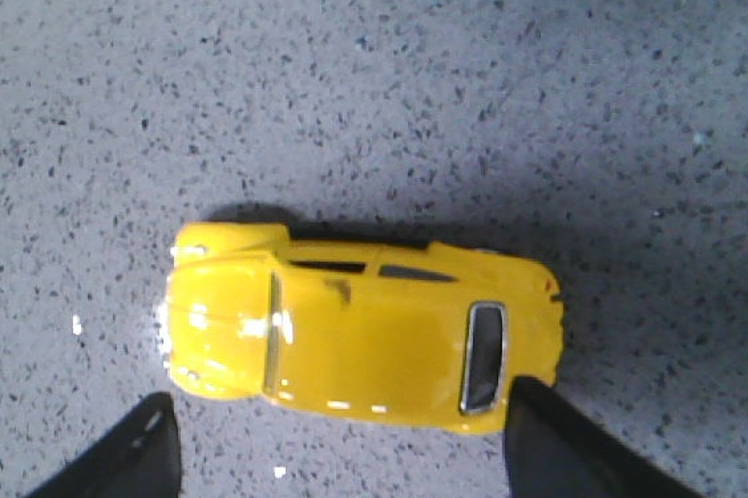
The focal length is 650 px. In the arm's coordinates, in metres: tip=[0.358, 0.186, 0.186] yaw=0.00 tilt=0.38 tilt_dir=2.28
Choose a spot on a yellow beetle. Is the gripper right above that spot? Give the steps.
Yellow beetle: at (383, 333)
Spot straight below the gripper: (391, 379)
Offset right in the image ≈ -0.002 m
Offset up in the image ≈ 0.011 m
Image right, in the arm's axes = (cos(yaw), sin(yaw)) = (cos(0.00), sin(0.00)) = (1.000, 0.000)
Image up, in the arm's axes = (-sin(yaw), cos(yaw)) = (0.000, 1.000)
Move = offset right · image right + offset up · image up = -0.002 · (1.000, 0.000) + 0.011 · (0.000, 1.000) = (-0.002, 0.011) m
Target = tip + move = (0.358, 0.186) + (-0.002, 0.011) = (0.356, 0.197) m
Length of the move = √((-0.002)² + 0.011²) = 0.011 m
Lined up (within 0.02 m)? 0.011 < 0.02, so yes
